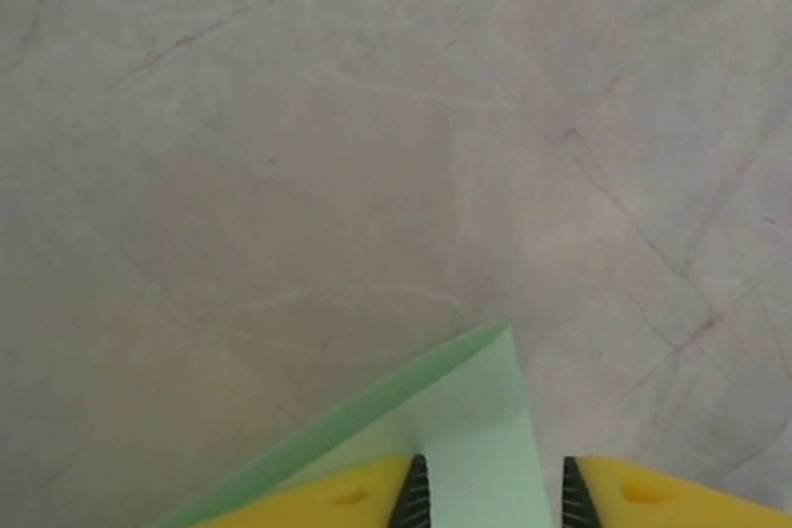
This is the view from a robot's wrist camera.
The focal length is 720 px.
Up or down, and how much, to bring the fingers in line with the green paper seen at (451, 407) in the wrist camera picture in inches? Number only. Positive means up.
+0.2
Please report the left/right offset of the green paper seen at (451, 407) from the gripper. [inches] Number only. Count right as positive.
-0.2
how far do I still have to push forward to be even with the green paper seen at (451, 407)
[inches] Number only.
0.4
